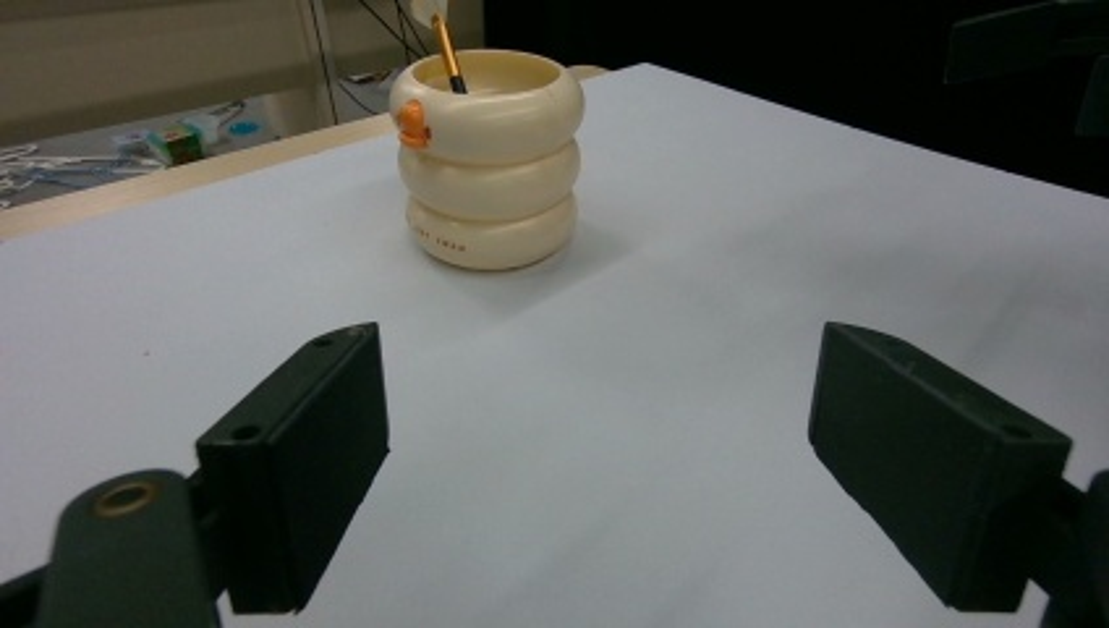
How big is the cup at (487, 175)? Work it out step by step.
True size ~ 13.0 cm
Endpoints: (487, 51), (487, 268)
Size in pixels = 268 - 51 = 217 px
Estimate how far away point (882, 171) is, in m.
0.449
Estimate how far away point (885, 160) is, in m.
0.463
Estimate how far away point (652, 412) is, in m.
0.246
